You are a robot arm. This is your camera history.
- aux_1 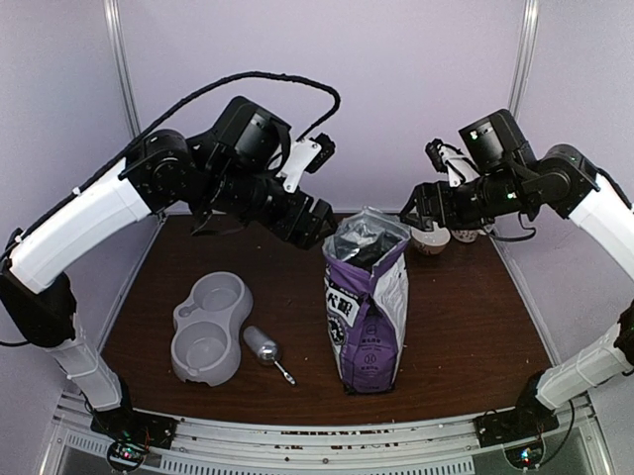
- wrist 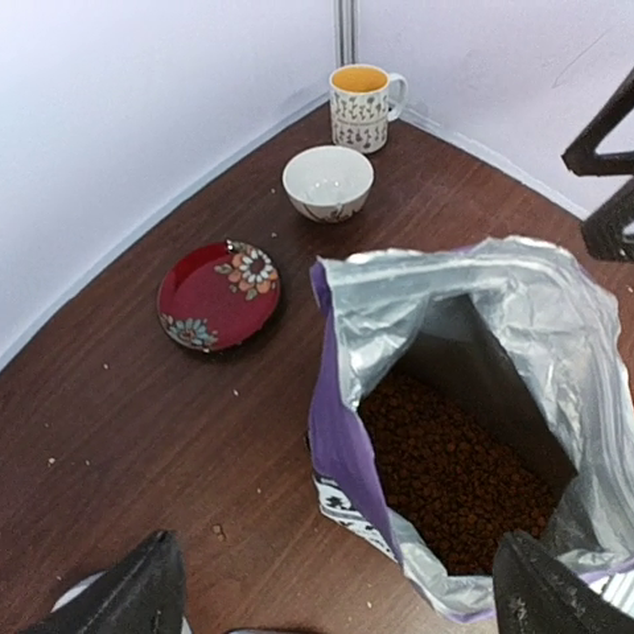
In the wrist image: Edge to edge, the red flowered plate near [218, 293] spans 156mm.
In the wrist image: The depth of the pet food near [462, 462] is 365mm.
